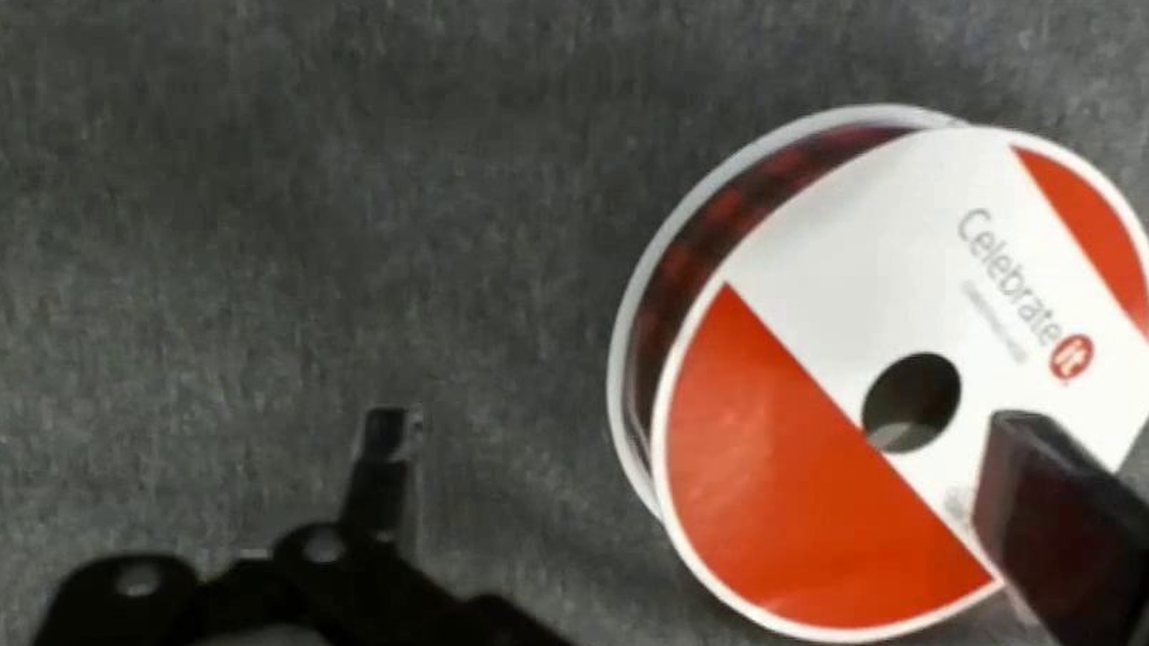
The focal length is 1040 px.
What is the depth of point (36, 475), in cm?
18.4
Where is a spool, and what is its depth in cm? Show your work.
Location: (895, 281)
Opposite edges: (682, 558), (1073, 153)
Span in pixels = sqrt((1073 - 682)**2 + (558 - 153)**2) = 563 px
Real span ~ 9.5 cm
Distance = focal length * real span / span in pixels = 1040 * 9.5 / 563 = 17.5 cm
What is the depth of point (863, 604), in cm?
19.8
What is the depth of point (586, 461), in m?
0.21
